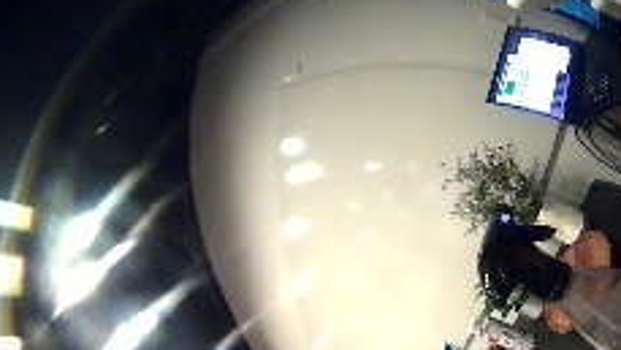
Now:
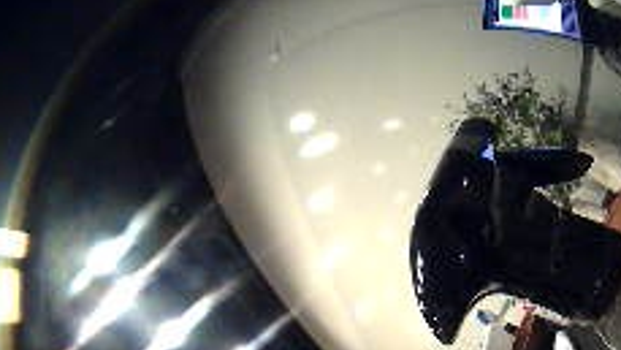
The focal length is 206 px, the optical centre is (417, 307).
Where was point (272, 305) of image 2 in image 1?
[227, 327]
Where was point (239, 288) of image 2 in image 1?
[197, 304]
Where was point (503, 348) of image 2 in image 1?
out of view
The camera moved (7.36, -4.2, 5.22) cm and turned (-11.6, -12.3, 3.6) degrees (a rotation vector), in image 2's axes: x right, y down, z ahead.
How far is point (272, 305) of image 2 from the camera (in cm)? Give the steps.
Match in image 1: (227, 327)
Lens distortion: too large to triangulate
Depth by eye ≈ 315.4 cm
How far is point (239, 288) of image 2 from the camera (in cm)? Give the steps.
Match in image 1: (197, 304)
Lens distortion: too large to triangulate
Depth by eye ≈ 254.3 cm
